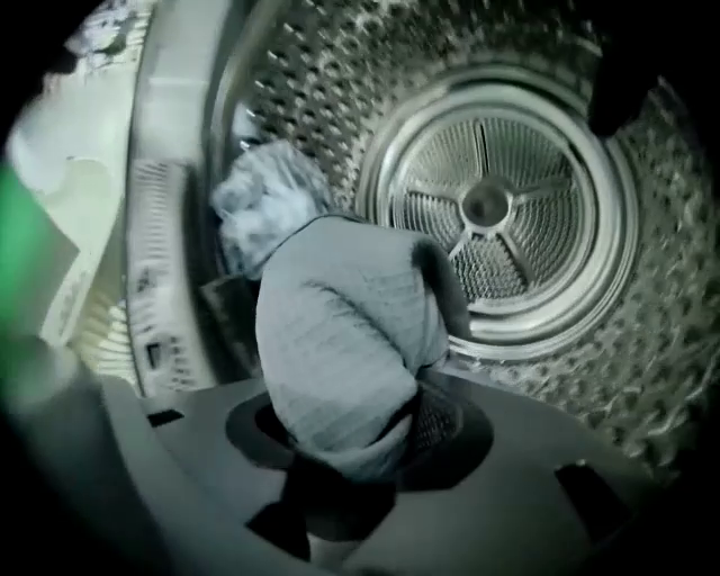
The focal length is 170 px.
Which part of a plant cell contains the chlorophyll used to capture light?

Chlorophyll is contained in the chloroplasts.

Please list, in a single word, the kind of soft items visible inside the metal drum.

Cloths

Estimate the camera's range to the machine at (x=484, y=203). Reply in plain English.

10.1 inches, roughly.

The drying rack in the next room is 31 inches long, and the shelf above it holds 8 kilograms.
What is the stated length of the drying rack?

The drying rack is 31 inches long.

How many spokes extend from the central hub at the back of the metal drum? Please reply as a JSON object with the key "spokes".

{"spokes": 5}

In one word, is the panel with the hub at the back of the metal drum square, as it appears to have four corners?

Circular

